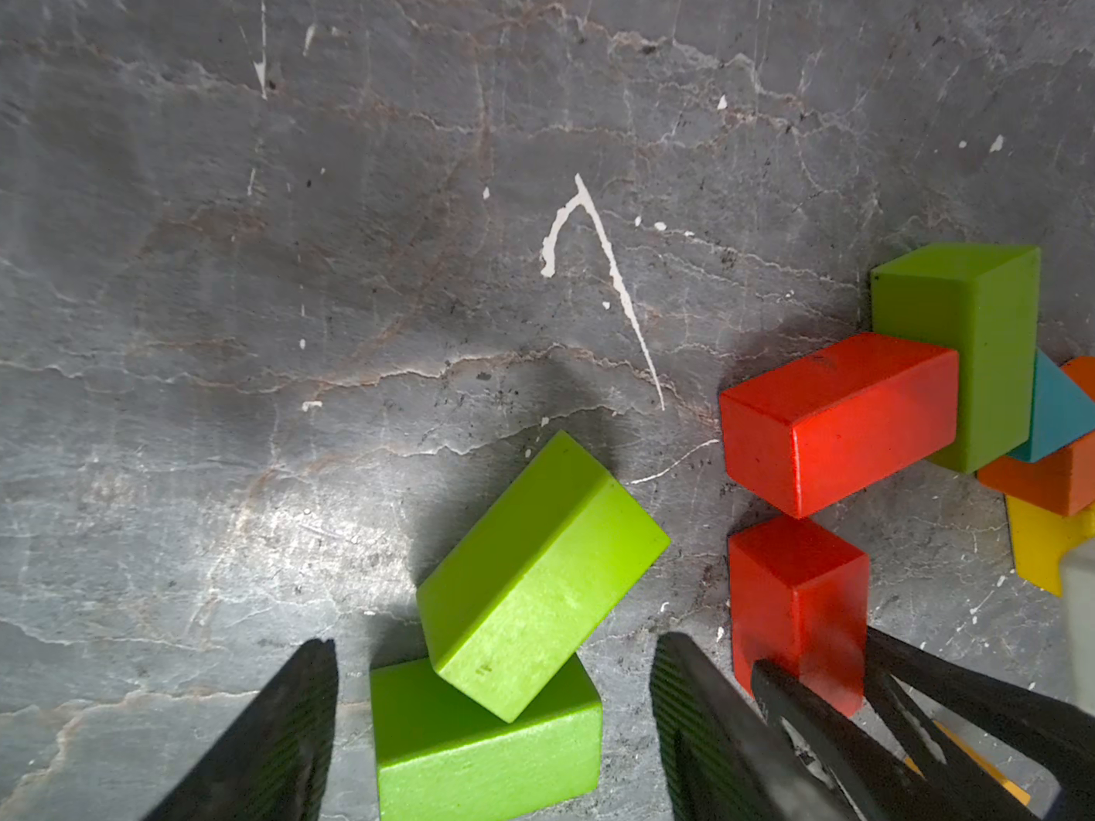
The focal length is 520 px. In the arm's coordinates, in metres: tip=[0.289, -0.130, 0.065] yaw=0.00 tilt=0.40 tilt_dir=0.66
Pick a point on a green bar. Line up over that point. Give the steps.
Green bar: pixel (468, 771)
Spot straight below the gripper: (433, 531)
Offset right in the picture ≈ 0.002 m
Offset up in the picture ≈ -0.049 m
Picture right, in the arm's axes = (cos(yaw), sin(yaw)) = (cos(0.00), sin(0.00)) = (1.000, 0.000)
Picture up, in the arm's axes = (-sin(yaw), cos(yaw)) = (0.000, 1.000)
Move = offset right · picture right + offset up · picture up = 0.002 · (1.000, 0.000) + (-0.049) · (0.000, 1.000) = (0.002, -0.049) m
Goal = tip + move = (0.289, -0.130) + (0.002, -0.049) = (0.291, -0.179) m
Length of the move = √(0.002² + (-0.049)²) = 0.049 m
Already lined up (within 0.02 m)? 0.049 ≥ 0.02, so no
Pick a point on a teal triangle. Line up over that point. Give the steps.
Teal triangle: pixel (1066, 413)
Spot straight below the gripper: (433, 531)
Offset right in the picture ≈ 0.204 m
Offset up in the picture ≈ 0.022 m
Picture right, in the arm's axes = (cos(yaw), sin(yaw)) = (cos(0.00), sin(0.00)) = (1.000, 0.000)
Picture up, in the arm's axes = (-sin(yaw), cos(yaw)) = (0.000, 1.000)
Move = offset right · picture right + offset up · picture up = 0.204 · (1.000, 0.000) + 0.022 · (0.000, 1.000) = (0.204, 0.022) m
Goal = tip + move = (0.289, -0.130) + (0.204, 0.022) = (0.493, -0.108) m
Length of the move = √(0.204² + 0.022²) = 0.205 m
Already lined up (within 0.02 m)? 0.205 ≥ 0.02, so no
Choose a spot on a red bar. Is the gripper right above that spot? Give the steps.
Red bar: pixel (829, 423)
Spot straight below the gripper: (433, 531)
Offset right in the picture ≈ 0.102 m
Offset up in the picture ≈ 0.029 m
Picture right, in the arm's axes = (cos(yaw), sin(yaw)) = (cos(0.00), sin(0.00)) = (1.000, 0.000)
Picture up, in the arm's axes = (-sin(yaw), cos(yaw)) = (0.000, 1.000)
Move = offset right · picture right + offset up · picture up = 0.102 · (1.000, 0.000) + 0.029 · (0.000, 1.000) = (0.102, 0.029) m
Goal = tip + move = (0.289, -0.130) + (0.102, 0.029) = (0.391, -0.101) m
Length of the move = √(0.102² + 0.029²) = 0.106 m
Lined up (within 0.02 m)? 0.106 ≥ 0.02, so no
